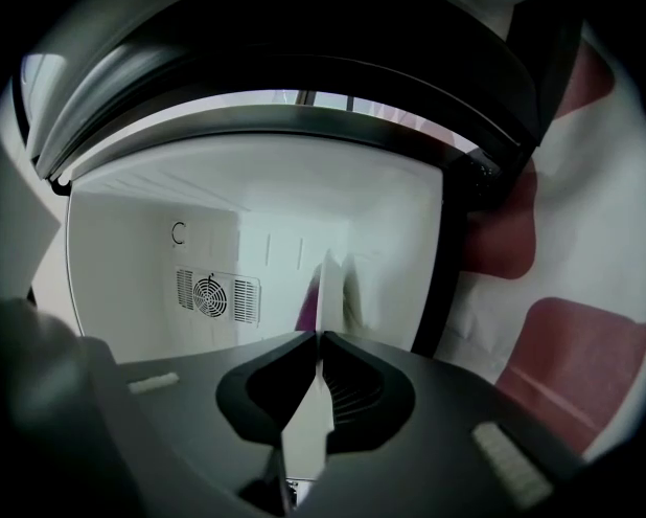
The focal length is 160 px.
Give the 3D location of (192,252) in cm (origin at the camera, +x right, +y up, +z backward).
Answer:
(-27.0, 1.3, -27.4)

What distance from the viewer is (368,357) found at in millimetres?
71

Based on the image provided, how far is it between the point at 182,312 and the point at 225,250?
201 mm

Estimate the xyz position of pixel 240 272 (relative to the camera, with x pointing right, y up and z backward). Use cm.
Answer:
(-15.7, -2.6, -28.2)

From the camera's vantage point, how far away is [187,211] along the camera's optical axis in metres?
0.260

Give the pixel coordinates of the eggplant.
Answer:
(328, 292)

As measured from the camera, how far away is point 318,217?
0.265m

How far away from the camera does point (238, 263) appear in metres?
0.279

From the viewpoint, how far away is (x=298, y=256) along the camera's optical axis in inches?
11.05

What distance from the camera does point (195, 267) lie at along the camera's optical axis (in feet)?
0.911

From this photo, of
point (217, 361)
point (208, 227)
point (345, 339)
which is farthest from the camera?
point (208, 227)

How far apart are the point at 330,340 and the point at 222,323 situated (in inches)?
12.30

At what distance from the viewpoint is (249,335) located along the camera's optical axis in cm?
30.0

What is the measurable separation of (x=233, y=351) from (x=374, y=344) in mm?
78

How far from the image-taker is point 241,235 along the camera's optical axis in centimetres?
27.2

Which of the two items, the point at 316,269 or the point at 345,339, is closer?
the point at 345,339

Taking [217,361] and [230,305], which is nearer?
[217,361]

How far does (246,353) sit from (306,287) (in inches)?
8.62
